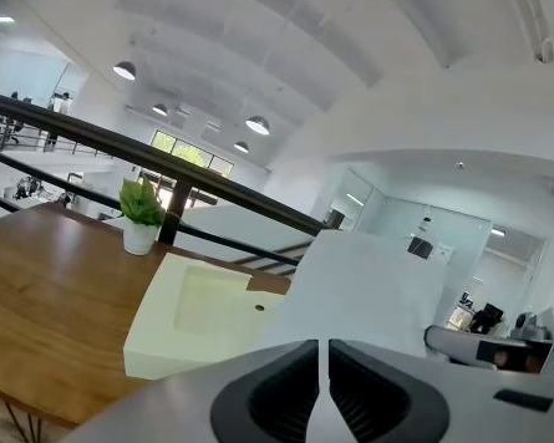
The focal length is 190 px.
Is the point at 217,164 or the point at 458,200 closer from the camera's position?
the point at 458,200

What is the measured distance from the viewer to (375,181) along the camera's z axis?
3.763 meters

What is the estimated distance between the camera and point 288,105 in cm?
424.5

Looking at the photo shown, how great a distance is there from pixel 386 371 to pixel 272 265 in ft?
8.163

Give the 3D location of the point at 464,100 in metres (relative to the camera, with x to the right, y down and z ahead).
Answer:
(1.803, -1.387, 1.207)

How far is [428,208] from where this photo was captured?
115.45 inches

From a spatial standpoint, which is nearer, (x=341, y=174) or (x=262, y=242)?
(x=262, y=242)

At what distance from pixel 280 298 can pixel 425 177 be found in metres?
3.755

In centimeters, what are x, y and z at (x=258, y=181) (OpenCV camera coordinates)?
(-59.5, -126.3, 603.0)

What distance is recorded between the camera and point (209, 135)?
5491 millimetres

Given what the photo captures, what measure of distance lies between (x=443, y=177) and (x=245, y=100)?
475.0cm

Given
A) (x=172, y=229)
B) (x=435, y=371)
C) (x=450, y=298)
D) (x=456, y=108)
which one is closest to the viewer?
(x=435, y=371)

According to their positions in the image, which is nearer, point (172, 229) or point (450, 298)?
point (172, 229)

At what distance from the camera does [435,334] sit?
0.124 meters

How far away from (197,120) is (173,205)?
573.1 centimetres

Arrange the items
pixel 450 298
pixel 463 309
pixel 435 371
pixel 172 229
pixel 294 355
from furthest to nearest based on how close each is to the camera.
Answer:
pixel 463 309 > pixel 450 298 > pixel 172 229 > pixel 294 355 > pixel 435 371

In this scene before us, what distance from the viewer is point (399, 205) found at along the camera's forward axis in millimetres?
3578

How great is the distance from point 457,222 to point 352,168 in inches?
88.93

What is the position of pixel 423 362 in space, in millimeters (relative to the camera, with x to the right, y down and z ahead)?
(59, 58, 49)

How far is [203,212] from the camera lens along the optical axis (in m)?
2.126

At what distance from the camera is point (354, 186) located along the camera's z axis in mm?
3742

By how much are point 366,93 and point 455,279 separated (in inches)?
139.79

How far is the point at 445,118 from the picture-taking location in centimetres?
139.0
